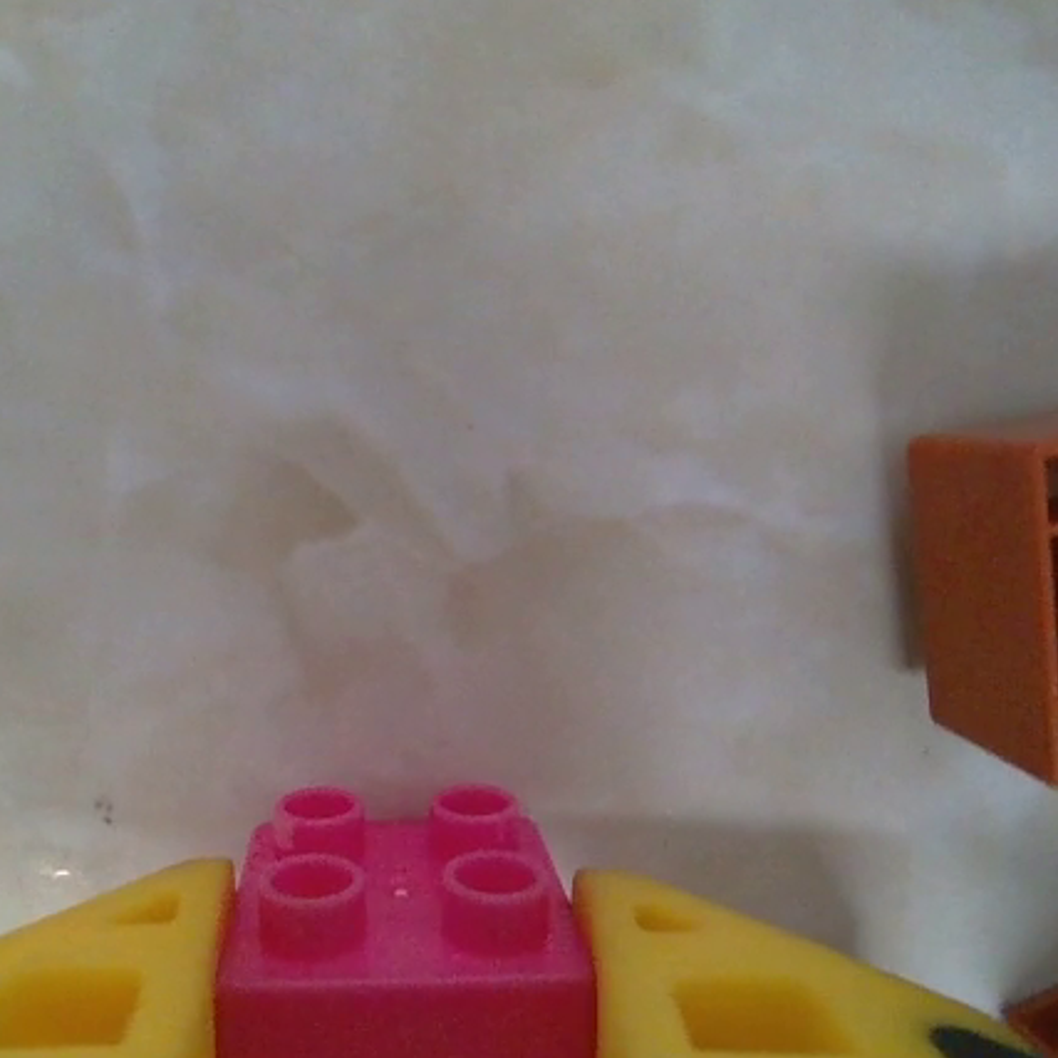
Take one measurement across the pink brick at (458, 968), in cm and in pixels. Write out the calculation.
Physical size ≈ 2.8 cm
Edge pixels: (219, 968), (590, 968)
Apparent size = 590 - 219 = 371 px
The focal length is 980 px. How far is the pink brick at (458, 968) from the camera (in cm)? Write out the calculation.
Distance from the camera = focal length · physical size / apparent size = 980 · 2.8 / 371 = 7.4 cm
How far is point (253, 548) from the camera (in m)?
0.104
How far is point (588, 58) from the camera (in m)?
0.097
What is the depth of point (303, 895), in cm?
8.5
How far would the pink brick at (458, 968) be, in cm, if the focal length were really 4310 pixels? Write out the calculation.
Distance from the camera = focal length · physical size / apparent size = 4310 · 2.8 / 371 = 32.5 cm
